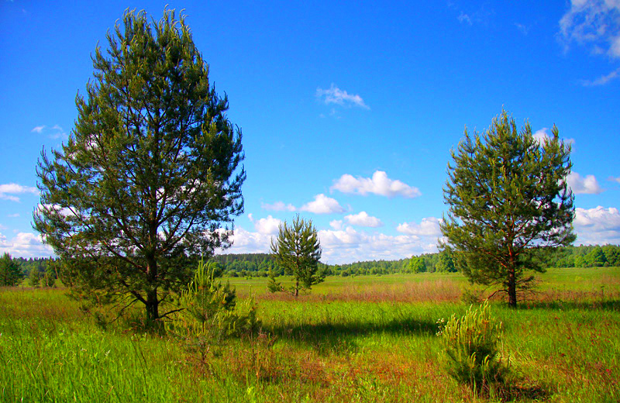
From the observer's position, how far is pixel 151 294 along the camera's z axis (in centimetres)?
757

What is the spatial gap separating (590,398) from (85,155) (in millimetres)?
10241

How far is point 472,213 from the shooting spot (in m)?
12.2

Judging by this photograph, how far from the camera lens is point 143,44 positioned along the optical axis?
778cm

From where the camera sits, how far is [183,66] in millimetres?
8031

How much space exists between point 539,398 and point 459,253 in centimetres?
897

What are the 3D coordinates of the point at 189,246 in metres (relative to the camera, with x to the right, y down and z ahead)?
(-3.19, 1.18, 7.94)

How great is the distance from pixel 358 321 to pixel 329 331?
170cm

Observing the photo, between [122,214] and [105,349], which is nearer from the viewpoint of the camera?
[105,349]

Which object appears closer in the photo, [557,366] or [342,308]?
[557,366]

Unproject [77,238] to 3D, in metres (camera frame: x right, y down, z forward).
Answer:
(-5.39, 0.85, 6.96)

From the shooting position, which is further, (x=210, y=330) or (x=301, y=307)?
(x=301, y=307)

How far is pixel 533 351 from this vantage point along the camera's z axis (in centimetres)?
662

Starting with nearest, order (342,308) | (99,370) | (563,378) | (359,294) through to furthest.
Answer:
1. (99,370)
2. (563,378)
3. (342,308)
4. (359,294)

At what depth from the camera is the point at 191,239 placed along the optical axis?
7926 millimetres

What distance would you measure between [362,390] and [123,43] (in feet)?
30.7

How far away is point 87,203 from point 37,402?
4.97 meters

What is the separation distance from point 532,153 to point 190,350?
43.5ft

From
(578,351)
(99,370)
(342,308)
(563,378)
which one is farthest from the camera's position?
(342,308)

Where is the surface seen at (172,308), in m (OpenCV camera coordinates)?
(-4.19, 3.24, 9.12)

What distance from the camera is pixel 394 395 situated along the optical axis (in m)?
4.02

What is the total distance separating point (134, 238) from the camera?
24.1 ft

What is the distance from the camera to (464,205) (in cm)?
1251
